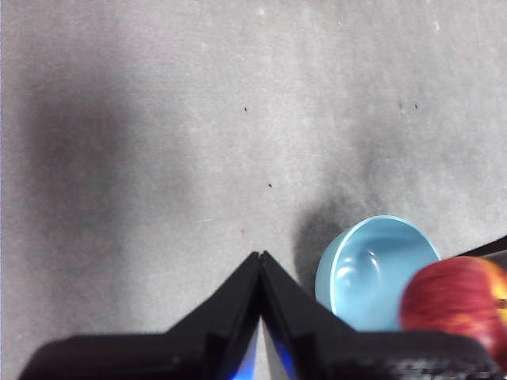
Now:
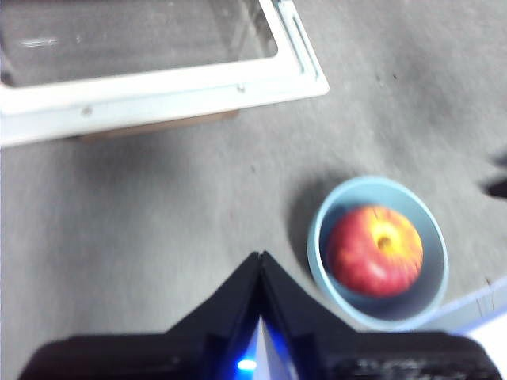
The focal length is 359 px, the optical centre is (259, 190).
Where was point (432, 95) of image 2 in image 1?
[447, 131]
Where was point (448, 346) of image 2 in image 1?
on the gripper
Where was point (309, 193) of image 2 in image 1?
[321, 217]
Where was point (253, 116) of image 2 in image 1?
[275, 129]
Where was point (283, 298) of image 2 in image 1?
on the gripper
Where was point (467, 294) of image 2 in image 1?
hidden
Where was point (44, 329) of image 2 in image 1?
[35, 336]
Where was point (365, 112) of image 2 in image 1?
[384, 139]
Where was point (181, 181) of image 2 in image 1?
[196, 189]
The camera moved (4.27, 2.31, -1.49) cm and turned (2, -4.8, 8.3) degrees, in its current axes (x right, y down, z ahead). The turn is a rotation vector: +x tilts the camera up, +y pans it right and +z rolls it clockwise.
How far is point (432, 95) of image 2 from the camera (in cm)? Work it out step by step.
Same point in image 1: (447, 131)
Lens distortion: small
Without the rotation = (447, 131) rotated by (-2, 4.8, -8.3) degrees = (475, 111)
Shift in x = 475 − 432 = 43 px
Pixels from centre = 475 − 259 = 216 px
Depth = (focal length × move right − pixels from centre × move ahead) ÷ shift = (359 × 4.27 − 216 × (-1.49)) ÷ 43 = (1532.93 − (-321.84)) ÷ 43 = 1854.77 ÷ 43 = 43.1 cm
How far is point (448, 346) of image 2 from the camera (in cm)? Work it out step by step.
Same point in image 1: it moves with the camera, so can't triangulate
Depth by eye ≈ 5.4 cm
